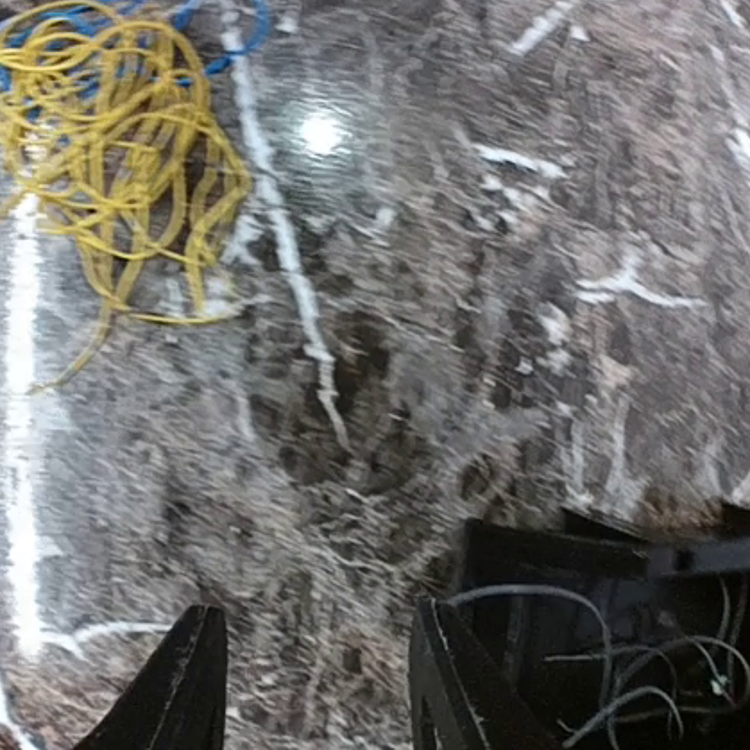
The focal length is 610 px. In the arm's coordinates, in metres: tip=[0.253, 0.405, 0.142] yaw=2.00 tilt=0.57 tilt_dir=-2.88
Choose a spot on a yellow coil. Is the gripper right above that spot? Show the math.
Yellow coil: pixel (108, 133)
Going straight down, the gripper lands at: (280, 503)
Error right in the image ≈ -0.069 m
Error up in the image ≈ 0.140 m
Image right, in the arm's axes = (cos(yaw), sin(yaw)) = (cos(2.00), sin(2.00)) = (-0.416, 0.909)
Image up, in the arm's axes = (-sin(yaw), cos(yaw)) = (-0.909, -0.416)
Move = error right × image right + error up × image up = -0.069 × (-0.416, 0.909) + 0.140 × (-0.909, -0.416) = (-0.099, -0.121) m
New position = tip + move = (0.253, 0.405) + (-0.099, -0.121) = (0.154, 0.284) m
Length of the move = √((-0.099)² + (-0.121)²) = 0.156 m
Lined up (within 0.02 m)? 0.156 ≥ 0.02, so no
